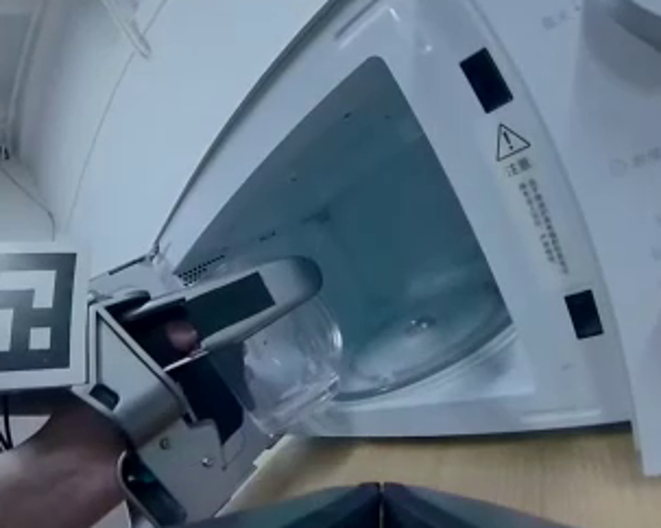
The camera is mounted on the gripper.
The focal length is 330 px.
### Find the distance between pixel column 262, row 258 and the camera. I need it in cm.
It's 41.9 cm away.

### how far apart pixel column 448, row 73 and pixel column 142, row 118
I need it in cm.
I'd say 165.3 cm.

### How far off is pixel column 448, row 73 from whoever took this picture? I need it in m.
Its depth is about 0.119 m.

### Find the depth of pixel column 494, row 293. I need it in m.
0.303 m from the camera.

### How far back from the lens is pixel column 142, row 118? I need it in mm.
1388 mm, roughly.

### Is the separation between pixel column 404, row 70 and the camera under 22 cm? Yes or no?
yes

